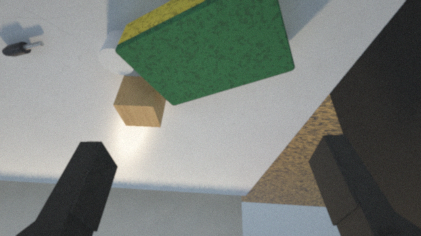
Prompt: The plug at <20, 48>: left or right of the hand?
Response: From what I can see, left.

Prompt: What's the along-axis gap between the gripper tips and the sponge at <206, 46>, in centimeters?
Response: Looks like 6.5 cm.

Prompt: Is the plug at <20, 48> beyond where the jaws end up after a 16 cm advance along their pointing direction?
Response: No

